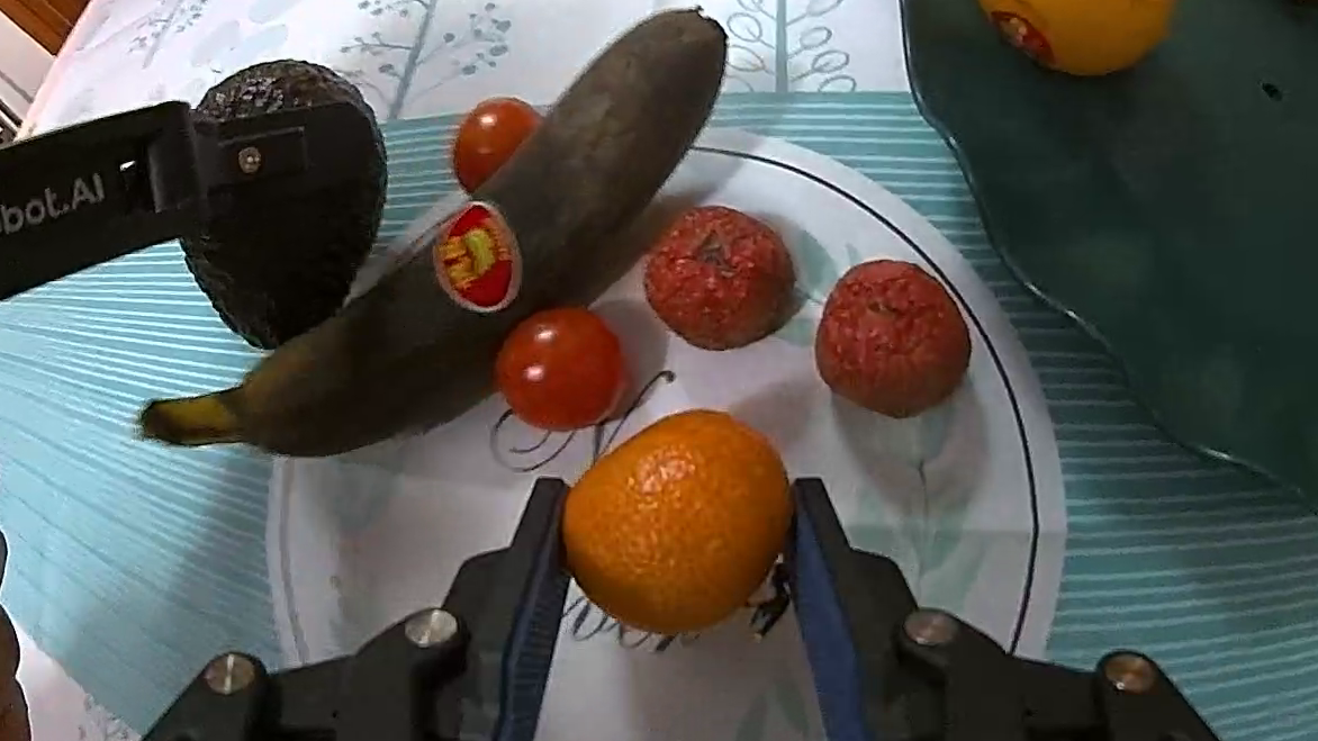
**Suppose the image is mirrored across its vertical midline. Is the dark green dish @ [1226, 263] then left or right of centre?**
left

**Were the photo printed and hung upside down on a wall, which of the orange mandarin @ [675, 516] or the blackened banana @ [507, 263] would be seen nearer the floor?**
the blackened banana

